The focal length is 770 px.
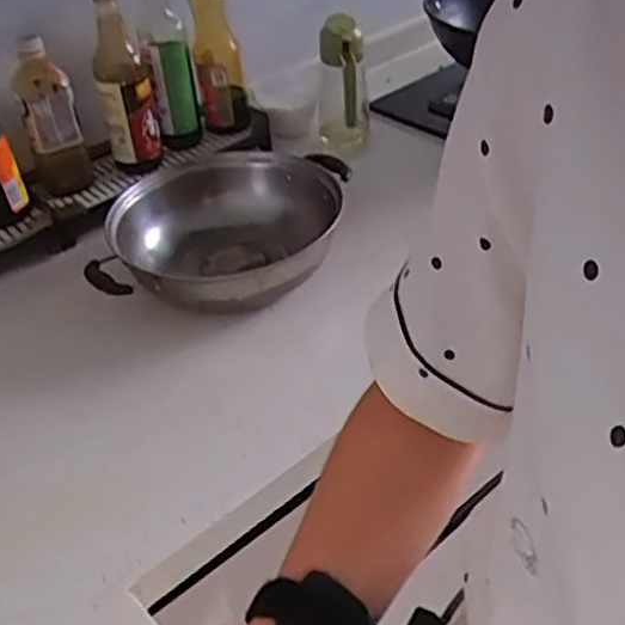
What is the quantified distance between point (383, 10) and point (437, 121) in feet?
1.137

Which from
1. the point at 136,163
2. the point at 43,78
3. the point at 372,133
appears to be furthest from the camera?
the point at 372,133

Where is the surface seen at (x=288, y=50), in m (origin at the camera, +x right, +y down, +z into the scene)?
(-0.036, -0.394, 1.150)

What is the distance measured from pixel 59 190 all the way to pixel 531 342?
32.72 inches

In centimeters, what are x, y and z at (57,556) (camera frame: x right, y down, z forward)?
(-20.7, 19.8, 62.5)

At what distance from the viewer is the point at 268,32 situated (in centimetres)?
109.5

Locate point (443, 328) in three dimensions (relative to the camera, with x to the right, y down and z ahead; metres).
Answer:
(0.059, 0.007, 0.344)

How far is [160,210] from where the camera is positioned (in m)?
0.905

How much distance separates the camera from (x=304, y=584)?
1.222 feet

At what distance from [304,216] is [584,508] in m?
0.702

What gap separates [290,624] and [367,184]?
0.791 m

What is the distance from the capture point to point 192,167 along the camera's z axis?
95.5 centimetres

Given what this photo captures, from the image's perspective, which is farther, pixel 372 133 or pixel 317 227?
pixel 372 133

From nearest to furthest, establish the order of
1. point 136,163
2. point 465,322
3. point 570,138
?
point 570,138, point 465,322, point 136,163

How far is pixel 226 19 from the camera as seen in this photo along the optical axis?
3.235 ft

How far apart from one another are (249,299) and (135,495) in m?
0.232

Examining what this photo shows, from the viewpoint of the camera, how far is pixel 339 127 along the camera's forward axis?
108.3cm

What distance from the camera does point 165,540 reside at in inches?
24.77

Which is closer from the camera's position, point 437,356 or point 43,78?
point 437,356

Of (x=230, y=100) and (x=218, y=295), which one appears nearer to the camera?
(x=218, y=295)

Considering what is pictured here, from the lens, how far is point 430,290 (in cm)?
34.4

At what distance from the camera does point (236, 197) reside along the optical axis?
93.6 centimetres

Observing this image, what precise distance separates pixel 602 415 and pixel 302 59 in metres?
1.068
